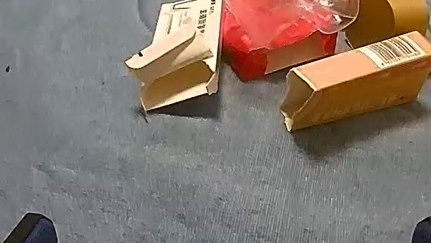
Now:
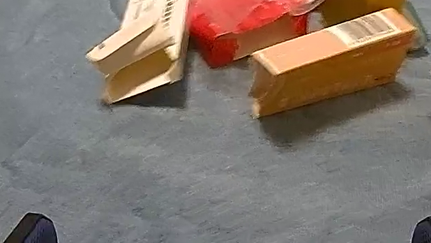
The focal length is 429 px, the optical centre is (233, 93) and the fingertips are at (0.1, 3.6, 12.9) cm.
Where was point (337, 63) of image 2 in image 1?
[367, 82]
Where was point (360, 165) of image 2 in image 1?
[386, 179]
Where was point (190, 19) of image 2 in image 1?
[223, 32]
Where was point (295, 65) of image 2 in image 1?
[330, 83]
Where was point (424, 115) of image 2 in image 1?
out of view
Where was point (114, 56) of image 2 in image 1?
[153, 65]
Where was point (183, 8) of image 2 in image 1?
[217, 21]
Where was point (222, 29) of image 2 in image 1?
[255, 44]
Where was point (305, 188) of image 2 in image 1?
[337, 201]
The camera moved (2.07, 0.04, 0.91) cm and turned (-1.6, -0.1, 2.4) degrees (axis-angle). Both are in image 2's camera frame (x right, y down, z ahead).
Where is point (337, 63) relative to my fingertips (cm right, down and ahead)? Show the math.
Same point in image 1: (367, 82)
Lens distortion: too large to triangulate
Depth by eye ≈ 22.8 cm
Right of the camera ≈ 5.7 cm
Down from the camera ≈ -1.6 cm
Offset = (right, down, depth) − fingertips = (5.7, -1.6, 22.8) − (0.1, 3.6, 12.9) = (5.6, -5.2, 9.9) cm
Would closing now pinch that exact spot? no
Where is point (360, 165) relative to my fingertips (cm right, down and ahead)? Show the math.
Same point in image 1: (386, 179)
Lens distortion: too large to triangulate
Depth by eye ≈ 21.6 cm
Right of the camera ≈ 6.6 cm
Down from the camera ≈ 3.8 cm
Offset = (right, down, depth) − fingertips = (6.6, 3.8, 21.6) − (0.1, 3.6, 12.9) = (6.5, 0.2, 8.7) cm
Would closing now pinch that exact spot? no
